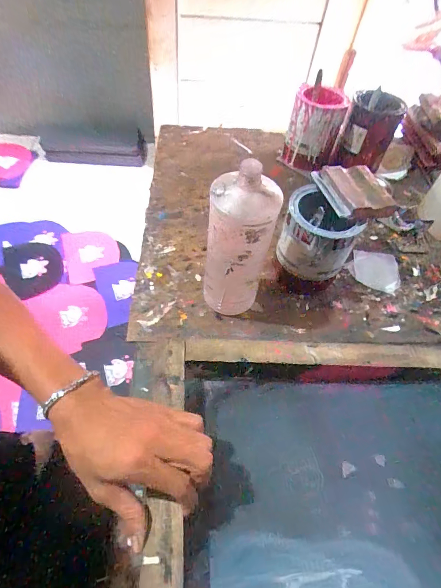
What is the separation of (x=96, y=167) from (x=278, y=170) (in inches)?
52.53

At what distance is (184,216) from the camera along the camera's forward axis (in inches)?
25.77

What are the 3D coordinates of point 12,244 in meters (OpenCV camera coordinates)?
(-0.864, -0.205, 1.403)

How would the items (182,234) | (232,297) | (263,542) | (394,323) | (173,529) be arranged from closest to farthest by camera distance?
(173,529) < (263,542) < (232,297) < (394,323) < (182,234)

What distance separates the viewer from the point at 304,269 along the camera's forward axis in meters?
0.516

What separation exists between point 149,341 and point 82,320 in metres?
0.874

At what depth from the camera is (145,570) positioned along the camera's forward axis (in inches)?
10.21

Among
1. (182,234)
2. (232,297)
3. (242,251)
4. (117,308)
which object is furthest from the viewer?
(117,308)

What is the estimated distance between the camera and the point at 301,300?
0.547 metres

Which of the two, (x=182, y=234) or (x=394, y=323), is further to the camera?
(x=182, y=234)

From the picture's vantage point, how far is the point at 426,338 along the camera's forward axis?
0.524 meters

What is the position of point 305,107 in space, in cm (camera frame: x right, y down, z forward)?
(17.1, -37.5, 68.1)

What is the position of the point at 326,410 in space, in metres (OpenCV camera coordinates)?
(0.125, 0.137, 0.398)

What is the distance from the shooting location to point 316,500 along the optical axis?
348mm

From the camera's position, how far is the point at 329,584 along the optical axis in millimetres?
308

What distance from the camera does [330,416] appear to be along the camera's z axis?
0.396 meters

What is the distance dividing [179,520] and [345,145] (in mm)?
766

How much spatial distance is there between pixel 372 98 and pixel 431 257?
0.375 metres

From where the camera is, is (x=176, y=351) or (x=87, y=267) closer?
(x=176, y=351)

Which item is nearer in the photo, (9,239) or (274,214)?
(274,214)

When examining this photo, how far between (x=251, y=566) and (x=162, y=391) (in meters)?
0.176

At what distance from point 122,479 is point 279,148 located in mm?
759

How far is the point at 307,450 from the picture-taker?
37.3cm
